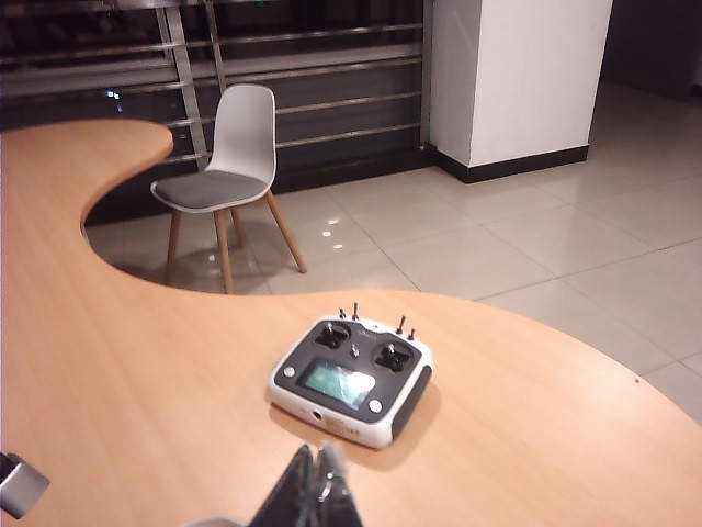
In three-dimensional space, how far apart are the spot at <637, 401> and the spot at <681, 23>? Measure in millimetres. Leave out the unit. 5132
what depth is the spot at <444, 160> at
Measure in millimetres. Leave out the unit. 3472
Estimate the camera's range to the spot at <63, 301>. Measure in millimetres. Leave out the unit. 838
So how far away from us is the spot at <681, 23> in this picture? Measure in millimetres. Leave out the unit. 4421
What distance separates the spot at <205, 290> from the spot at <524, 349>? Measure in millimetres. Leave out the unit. 1758
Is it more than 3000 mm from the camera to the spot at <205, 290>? no
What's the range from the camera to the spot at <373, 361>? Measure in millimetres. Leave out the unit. 595
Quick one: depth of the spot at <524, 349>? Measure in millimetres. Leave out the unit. 687
